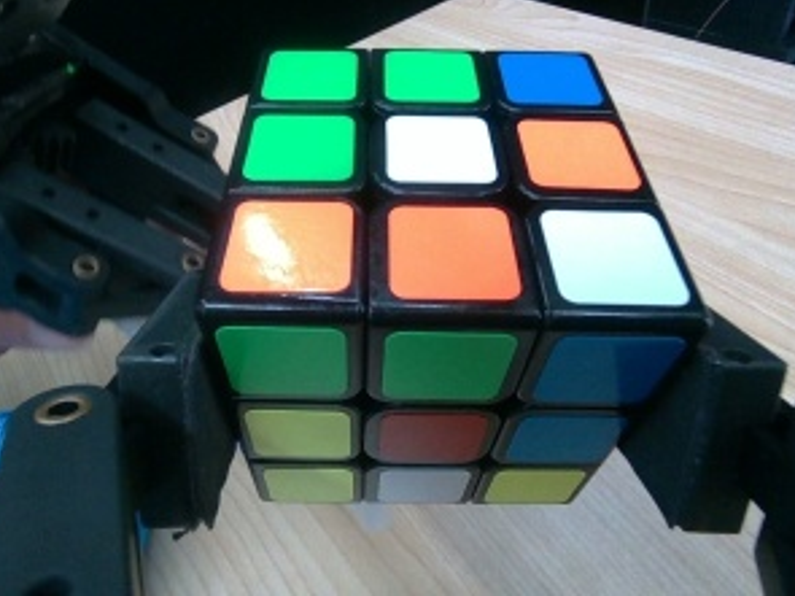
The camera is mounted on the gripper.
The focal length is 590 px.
The true width of the scrambled plastic six-colour puzzle cube located at <454, 311> is 5.8 cm.
